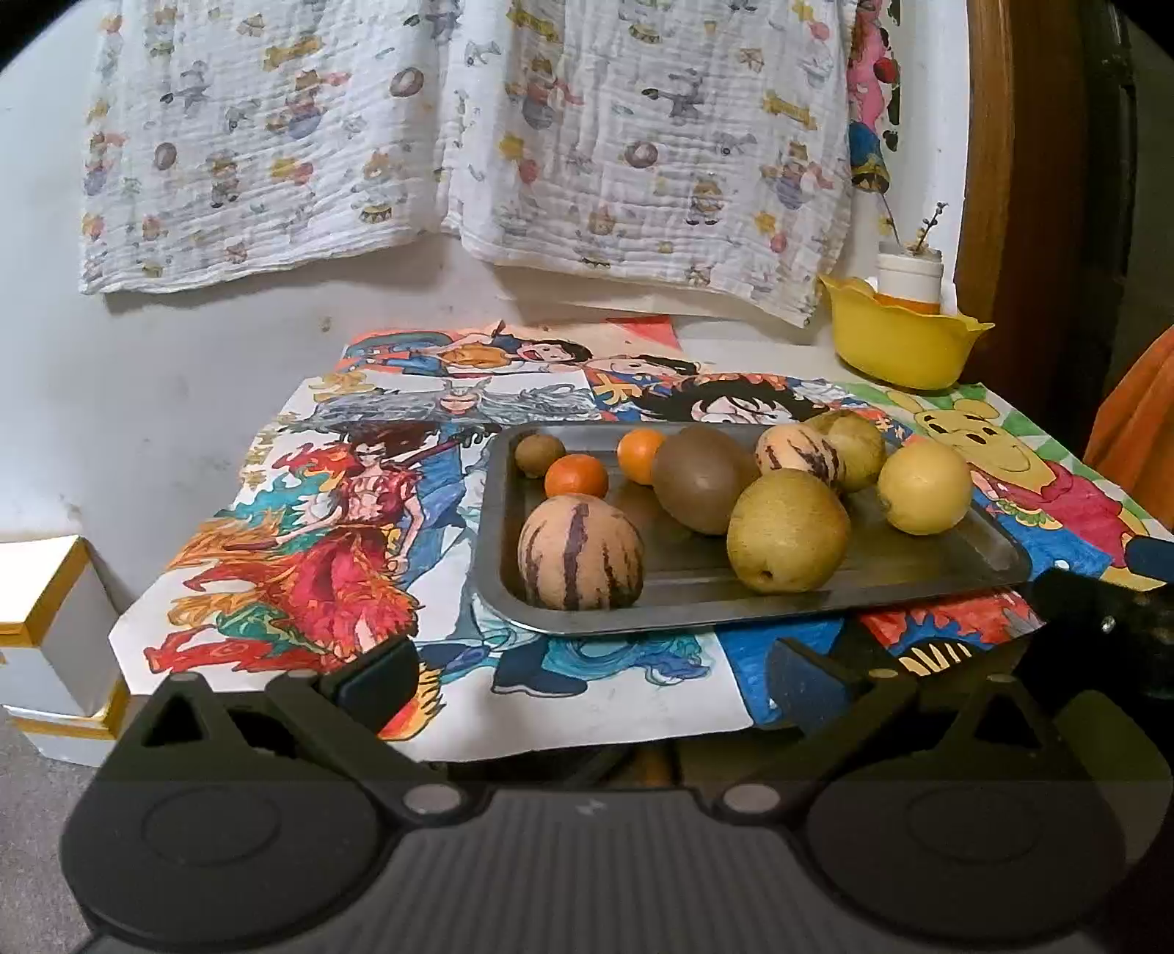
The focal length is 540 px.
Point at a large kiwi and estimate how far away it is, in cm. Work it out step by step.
Location: (700, 479)
Edges: (675, 520), (724, 432)
Span in the image = sqrt((724 - 675)**2 + (520 - 432)**2) = 101 px
Actual span ~ 5.3 cm
Depth = focal length * actual span / span in the image = 540 * 5.3 / 101 = 28.3 cm
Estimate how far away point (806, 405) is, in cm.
46.7
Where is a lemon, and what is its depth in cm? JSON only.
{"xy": [924, 486], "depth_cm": 26.1}
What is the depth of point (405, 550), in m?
0.260
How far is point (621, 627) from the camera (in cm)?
19.6
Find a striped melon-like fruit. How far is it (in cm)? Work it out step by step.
Location: (580, 552)
Edges: (517, 552), (643, 552)
Span in the image = 643 - 517 = 126 px
Actual span ~ 4.9 cm
Depth = focal length * actual span / span in the image = 540 * 4.9 / 126 = 21.0 cm
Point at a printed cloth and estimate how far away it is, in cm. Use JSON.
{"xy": [456, 133], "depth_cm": 44.8}
